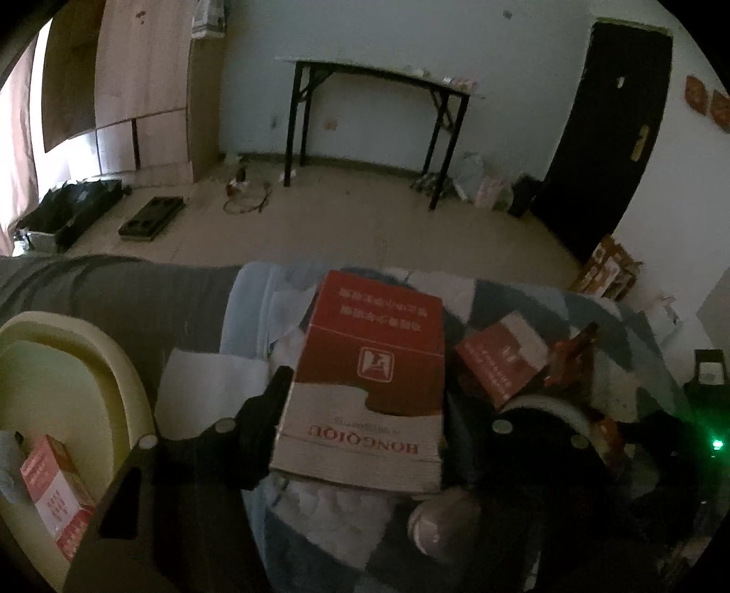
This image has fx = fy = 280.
<question>Could you estimate how far pixel (370, 326) is from the camera?</question>
<answer>It's 11.1 cm away.</answer>
<question>Could you estimate how far pixel (285, 318) is from the camera?</question>
<answer>It's 20.2 cm away.</answer>
<question>Could you estimate how far pixel (190, 381) is from the camera?</question>
<answer>It's 15.7 cm away.</answer>
<question>Could you estimate how far pixel (298, 300) is from the camera?</question>
<answer>It's 21.4 cm away.</answer>
<question>Could you estimate how far pixel (458, 418) is from the camera?</question>
<answer>It's 7.9 cm away.</answer>
<question>Could you estimate how far pixel (341, 518) is from the camera?</question>
<answer>It's 12.1 cm away.</answer>
<question>What depth would a depth sensor at the camera report for pixel (586, 372)?</question>
<answer>Somewhere near 15.3 cm.</answer>
